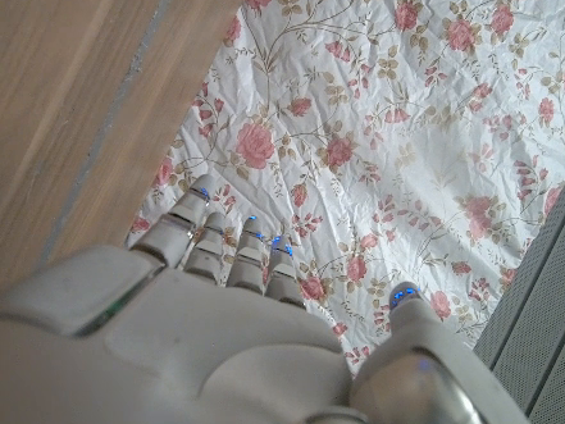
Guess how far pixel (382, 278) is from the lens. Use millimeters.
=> Depth: 630 millimeters.
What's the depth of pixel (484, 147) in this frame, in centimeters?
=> Approximately 62.8 centimeters.
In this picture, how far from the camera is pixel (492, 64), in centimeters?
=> Its depth is about 60.3 centimeters.
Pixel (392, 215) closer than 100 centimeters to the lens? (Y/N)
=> Y.
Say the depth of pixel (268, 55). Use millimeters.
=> I'd estimate 570 millimeters.
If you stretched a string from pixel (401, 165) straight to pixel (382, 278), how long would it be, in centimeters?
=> About 23.1 centimeters apart.
